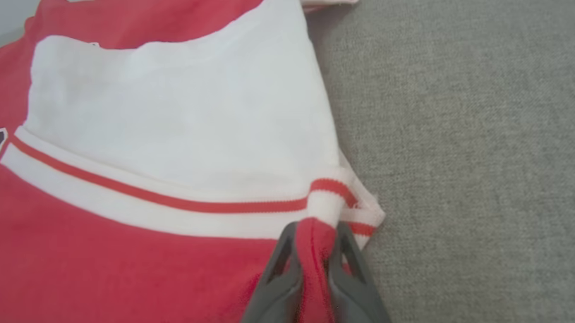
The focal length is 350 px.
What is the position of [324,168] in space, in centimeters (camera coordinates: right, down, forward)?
(1.1, 0.2, 10.5)

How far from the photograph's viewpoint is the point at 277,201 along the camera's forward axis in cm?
11.0

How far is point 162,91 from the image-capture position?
156 mm

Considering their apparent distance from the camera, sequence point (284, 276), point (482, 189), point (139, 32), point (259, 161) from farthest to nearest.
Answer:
point (139, 32), point (259, 161), point (482, 189), point (284, 276)

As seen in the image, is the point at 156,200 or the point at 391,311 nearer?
the point at 391,311

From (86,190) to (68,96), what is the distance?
52 mm

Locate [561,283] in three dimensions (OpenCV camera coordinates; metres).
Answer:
(0.071, 0.031, 0.079)

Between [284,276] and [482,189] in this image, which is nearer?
[284,276]

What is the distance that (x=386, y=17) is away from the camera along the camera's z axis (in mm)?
156

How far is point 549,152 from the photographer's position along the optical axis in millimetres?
98

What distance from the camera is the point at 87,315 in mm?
112

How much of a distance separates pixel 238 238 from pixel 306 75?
0.064m

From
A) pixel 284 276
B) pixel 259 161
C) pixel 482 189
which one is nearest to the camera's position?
pixel 284 276

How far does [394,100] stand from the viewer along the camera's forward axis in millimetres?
127

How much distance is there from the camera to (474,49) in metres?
0.130

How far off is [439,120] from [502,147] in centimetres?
2.2

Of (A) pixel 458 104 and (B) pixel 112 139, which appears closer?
(A) pixel 458 104

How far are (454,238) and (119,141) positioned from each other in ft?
0.418

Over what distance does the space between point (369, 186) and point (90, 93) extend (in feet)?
0.427

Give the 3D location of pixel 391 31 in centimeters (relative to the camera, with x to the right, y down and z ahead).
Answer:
(4.5, -5.6, 14.9)

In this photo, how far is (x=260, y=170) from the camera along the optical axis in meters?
0.118

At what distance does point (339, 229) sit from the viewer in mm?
91

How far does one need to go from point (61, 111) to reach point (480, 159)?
0.169 m
